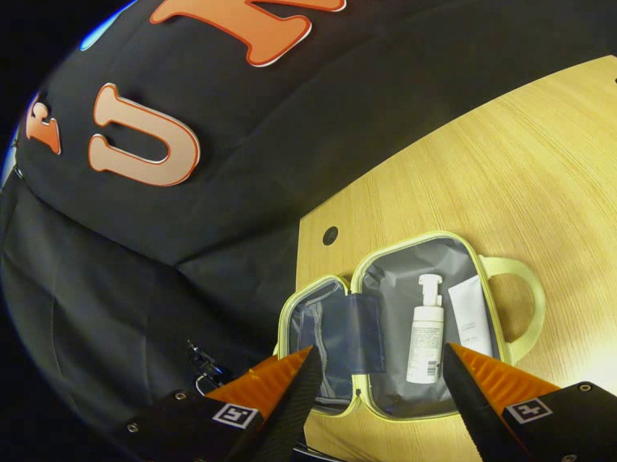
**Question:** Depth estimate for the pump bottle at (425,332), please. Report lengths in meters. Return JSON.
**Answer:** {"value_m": 0.307}

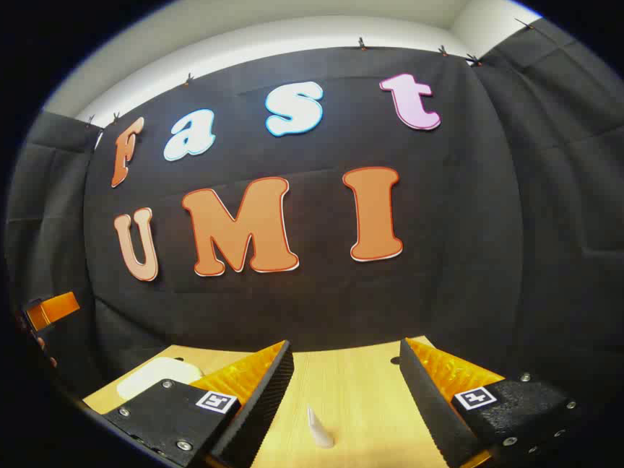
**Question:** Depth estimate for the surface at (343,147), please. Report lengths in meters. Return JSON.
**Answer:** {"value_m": 0.644}

